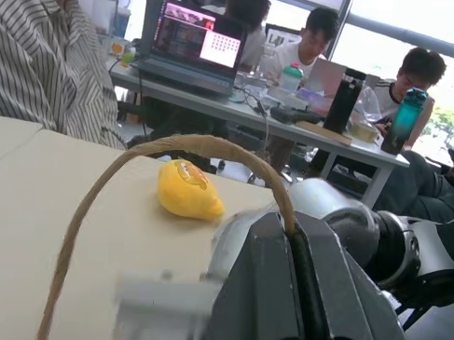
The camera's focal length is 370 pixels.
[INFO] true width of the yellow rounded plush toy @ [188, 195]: 66 mm
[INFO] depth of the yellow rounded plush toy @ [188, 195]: 491 mm
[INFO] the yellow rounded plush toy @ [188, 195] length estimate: 102 mm
